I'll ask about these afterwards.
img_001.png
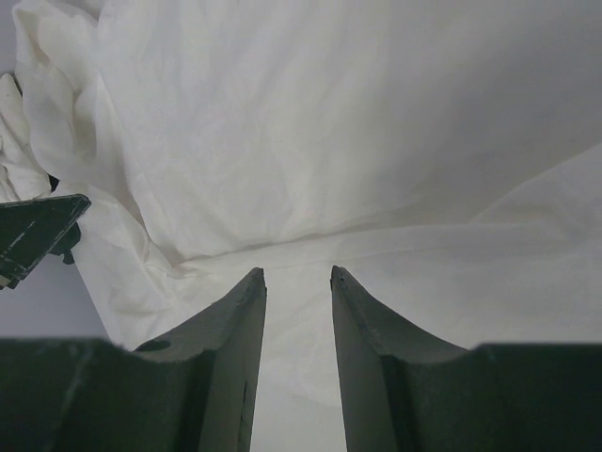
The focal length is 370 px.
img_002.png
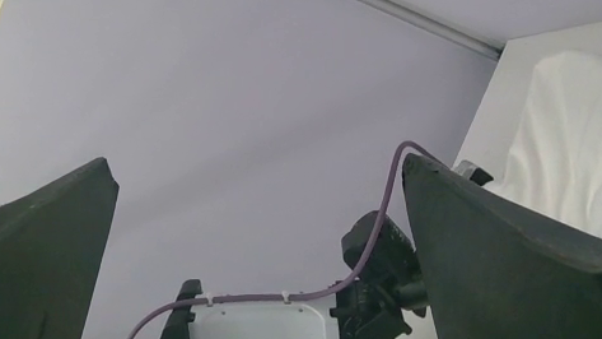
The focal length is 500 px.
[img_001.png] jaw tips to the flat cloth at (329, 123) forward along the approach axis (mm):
89
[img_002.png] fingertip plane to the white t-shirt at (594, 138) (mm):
165
